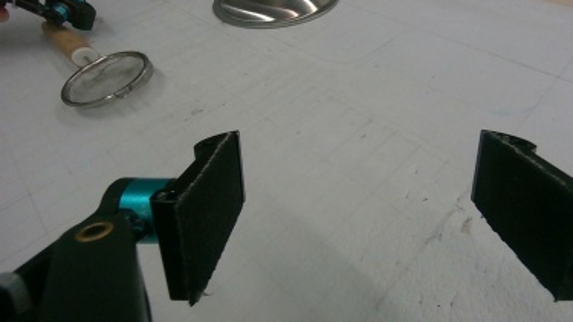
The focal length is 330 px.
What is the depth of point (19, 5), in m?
0.304
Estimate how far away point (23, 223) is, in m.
0.190
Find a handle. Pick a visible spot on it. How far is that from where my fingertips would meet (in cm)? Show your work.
Where the fingertips would meet: at (349, 157), depth ~ 11.2 cm
Handle: at (71, 43), depth ~ 30.1 cm
Ahead = object depth - fingertip depth = 30.1 - 11.2 = 18.9 cm
Right of the fingertips ~ -23.9 cm
Down from the fingertips ~ -9.3 cm
Straight-line distance = sqrt(ahead**2 + right**2 + down**2) = sqrt(18.9**2 + (-23.9)**2 + (-9.3)**2) = 31.9 cm
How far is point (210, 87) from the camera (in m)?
0.272
